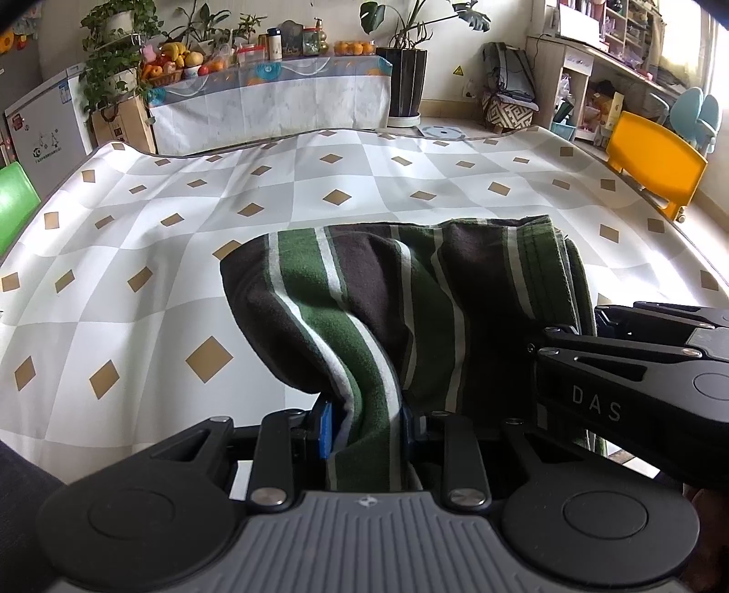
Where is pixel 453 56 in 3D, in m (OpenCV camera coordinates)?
(0.538, -1.620, 1.607)

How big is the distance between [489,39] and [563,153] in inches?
58.21

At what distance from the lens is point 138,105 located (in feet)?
3.574

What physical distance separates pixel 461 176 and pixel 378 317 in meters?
0.677

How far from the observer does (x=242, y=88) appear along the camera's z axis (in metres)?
1.299

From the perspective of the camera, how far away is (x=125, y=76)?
39.47 inches

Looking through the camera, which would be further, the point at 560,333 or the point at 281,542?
the point at 560,333

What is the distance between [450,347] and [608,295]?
1.352ft

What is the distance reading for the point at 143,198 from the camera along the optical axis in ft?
2.085

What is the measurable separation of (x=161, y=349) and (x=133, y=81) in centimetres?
166.1

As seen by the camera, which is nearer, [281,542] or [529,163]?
[281,542]

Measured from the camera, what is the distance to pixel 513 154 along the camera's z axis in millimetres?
840

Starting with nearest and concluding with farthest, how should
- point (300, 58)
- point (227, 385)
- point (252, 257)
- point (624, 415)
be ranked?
1. point (624, 415)
2. point (252, 257)
3. point (227, 385)
4. point (300, 58)

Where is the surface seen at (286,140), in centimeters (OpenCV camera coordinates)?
(-23.2, -50.5, 86.3)

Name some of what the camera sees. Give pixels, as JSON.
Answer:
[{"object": "orange chair", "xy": [656, 159]}]

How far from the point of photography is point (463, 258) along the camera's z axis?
15.9 cm

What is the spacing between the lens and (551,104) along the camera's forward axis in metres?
1.548

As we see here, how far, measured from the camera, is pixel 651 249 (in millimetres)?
502
